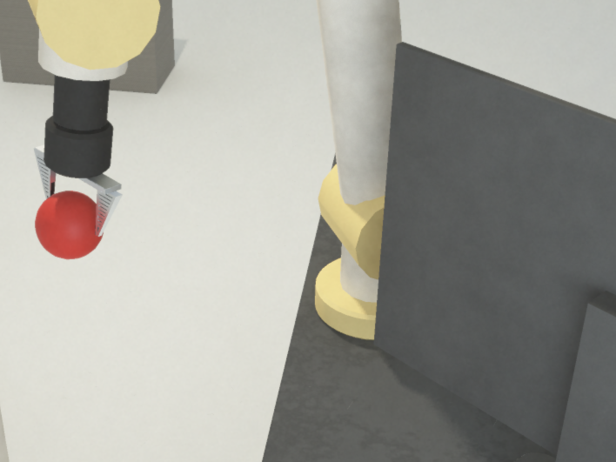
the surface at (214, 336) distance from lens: 2403 mm
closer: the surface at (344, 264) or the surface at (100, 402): the surface at (344, 264)
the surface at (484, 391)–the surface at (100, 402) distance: 1421 mm
